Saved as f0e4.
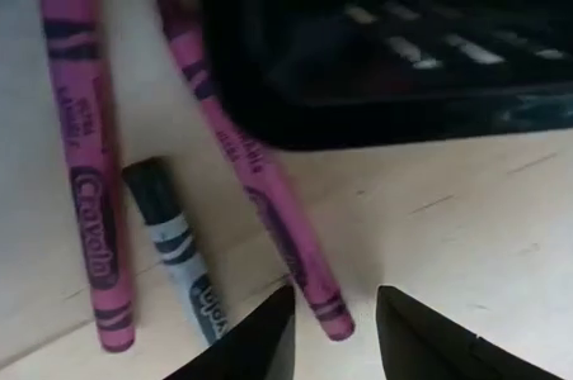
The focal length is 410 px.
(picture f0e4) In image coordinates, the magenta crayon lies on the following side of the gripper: left.
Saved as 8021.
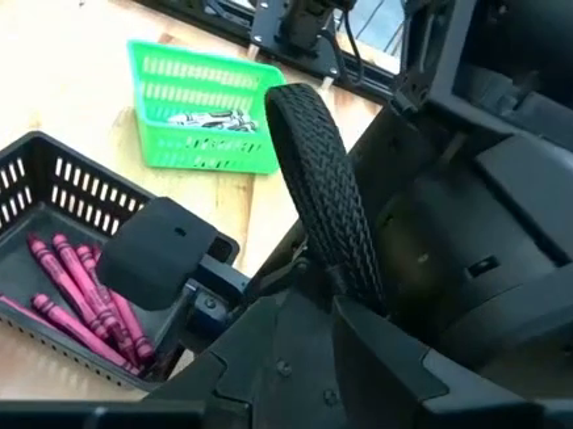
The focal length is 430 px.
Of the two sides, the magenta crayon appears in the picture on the left.
